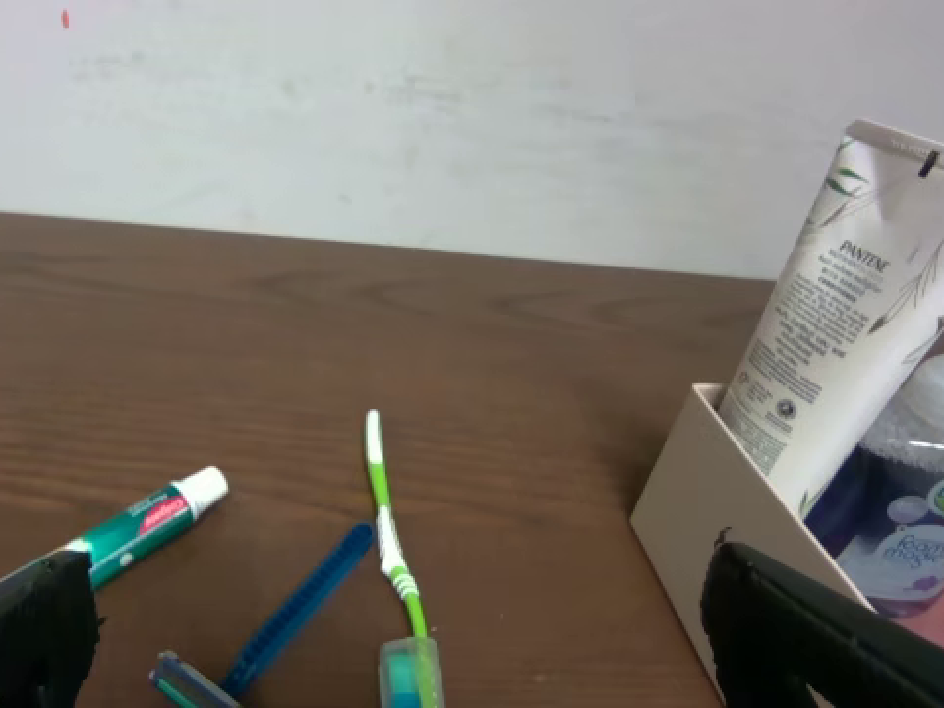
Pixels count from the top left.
Suppose the picture is rotated 270 degrees clockwise. Is the tube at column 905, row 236 then in the top or bottom half?
A) bottom
B) top
B) top
With the gripper at the image centre, which of its sides is more likely to bump the tube, right or left?
A) left
B) right
B) right
